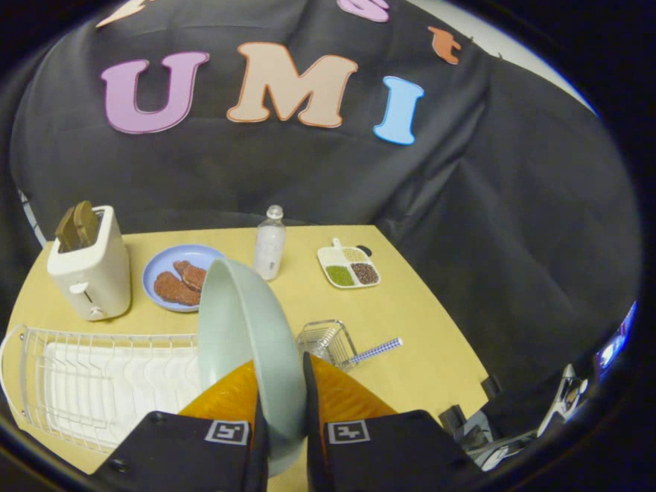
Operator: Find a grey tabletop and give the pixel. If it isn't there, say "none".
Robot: none
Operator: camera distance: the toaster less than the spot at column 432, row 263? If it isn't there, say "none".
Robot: Yes.
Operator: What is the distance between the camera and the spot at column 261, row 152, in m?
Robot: 0.68 m.
